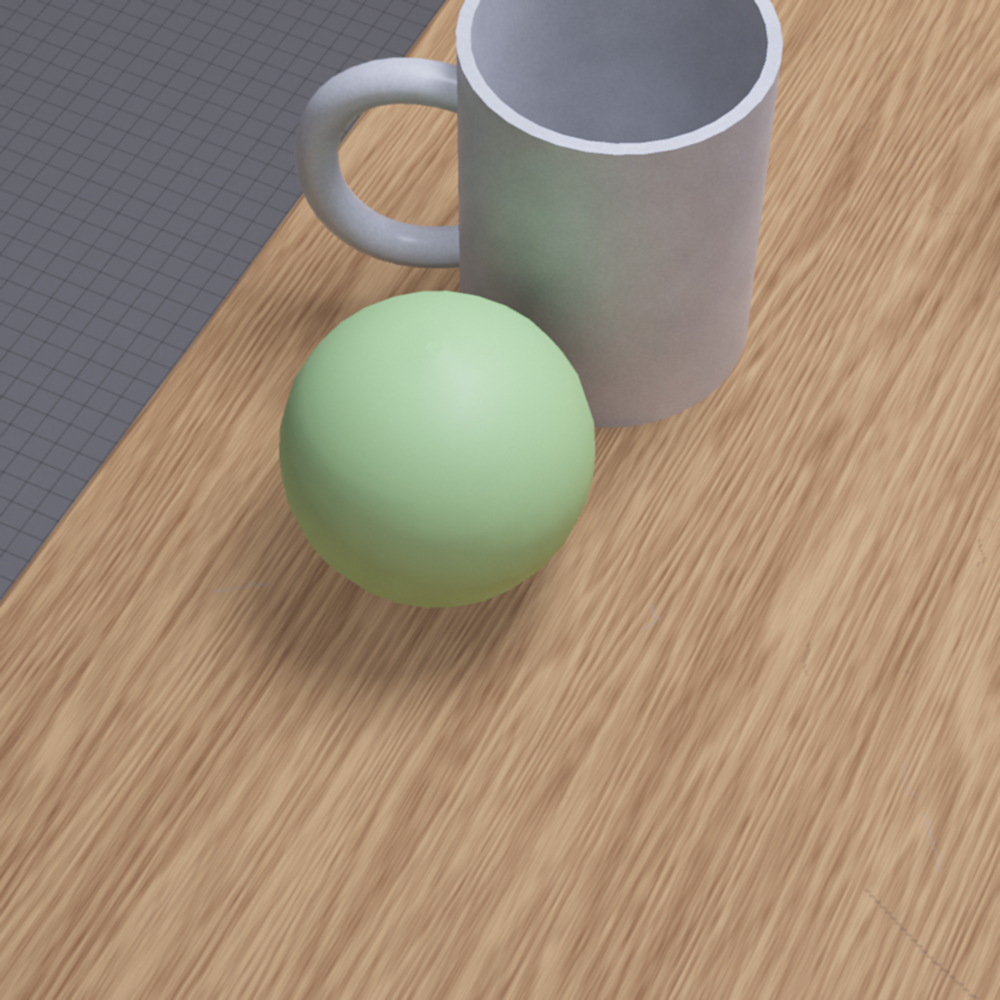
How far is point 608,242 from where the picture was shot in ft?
1.797

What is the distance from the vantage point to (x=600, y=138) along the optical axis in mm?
616

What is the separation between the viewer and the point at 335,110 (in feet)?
1.845

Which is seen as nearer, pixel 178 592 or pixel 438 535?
pixel 438 535

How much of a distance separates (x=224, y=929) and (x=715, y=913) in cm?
9.9

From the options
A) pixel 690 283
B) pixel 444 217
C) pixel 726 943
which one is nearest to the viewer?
pixel 726 943

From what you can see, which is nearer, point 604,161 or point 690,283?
point 604,161

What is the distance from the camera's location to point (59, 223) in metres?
1.804

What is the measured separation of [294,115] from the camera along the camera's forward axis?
186.7 centimetres

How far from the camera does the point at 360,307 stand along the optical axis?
0.620 metres

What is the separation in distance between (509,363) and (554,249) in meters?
0.038

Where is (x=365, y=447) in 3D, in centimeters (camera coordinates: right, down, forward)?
(-2.7, -1.1, 52.1)

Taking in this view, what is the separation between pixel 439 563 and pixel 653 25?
0.141 m

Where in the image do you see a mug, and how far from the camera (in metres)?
[579, 210], 0.541 metres

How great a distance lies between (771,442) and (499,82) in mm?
103

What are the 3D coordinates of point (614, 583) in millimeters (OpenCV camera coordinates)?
(25, 18, 572)

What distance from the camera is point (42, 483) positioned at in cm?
166.8

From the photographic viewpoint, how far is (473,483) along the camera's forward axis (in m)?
0.520
